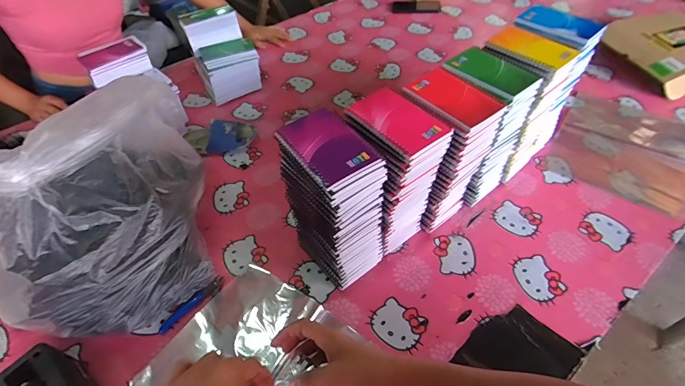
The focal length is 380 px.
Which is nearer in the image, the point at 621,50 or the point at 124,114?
the point at 124,114

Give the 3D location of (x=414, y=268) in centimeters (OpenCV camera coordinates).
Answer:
(13.0, 13.7, 68.3)

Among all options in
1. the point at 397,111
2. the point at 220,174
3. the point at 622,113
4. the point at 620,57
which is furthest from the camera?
the point at 620,57

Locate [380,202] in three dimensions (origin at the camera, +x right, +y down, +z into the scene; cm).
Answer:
(5.6, 1.4, 55.5)

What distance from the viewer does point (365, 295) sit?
0.65 meters

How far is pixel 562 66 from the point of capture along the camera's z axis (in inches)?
26.12

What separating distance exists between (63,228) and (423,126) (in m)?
0.52

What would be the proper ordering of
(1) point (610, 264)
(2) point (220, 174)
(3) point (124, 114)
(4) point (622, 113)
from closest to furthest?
(3) point (124, 114)
(1) point (610, 264)
(2) point (220, 174)
(4) point (622, 113)

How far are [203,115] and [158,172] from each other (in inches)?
16.13

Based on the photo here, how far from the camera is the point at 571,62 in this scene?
0.68 metres

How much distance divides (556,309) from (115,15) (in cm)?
130.7

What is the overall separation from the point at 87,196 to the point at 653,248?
981mm

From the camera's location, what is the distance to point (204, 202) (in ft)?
2.62

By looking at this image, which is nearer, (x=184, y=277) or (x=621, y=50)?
(x=184, y=277)

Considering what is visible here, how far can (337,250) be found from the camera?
0.57 m

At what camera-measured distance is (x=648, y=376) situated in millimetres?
1487

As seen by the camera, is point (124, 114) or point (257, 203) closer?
point (124, 114)

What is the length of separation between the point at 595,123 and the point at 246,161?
87.8cm

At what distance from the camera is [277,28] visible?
1.28 m

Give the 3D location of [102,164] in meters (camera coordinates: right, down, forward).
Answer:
(-0.364, -0.043, 0.569)

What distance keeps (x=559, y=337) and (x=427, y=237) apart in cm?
26.4

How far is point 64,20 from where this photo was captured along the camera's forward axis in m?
0.99

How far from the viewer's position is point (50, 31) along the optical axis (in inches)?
38.58
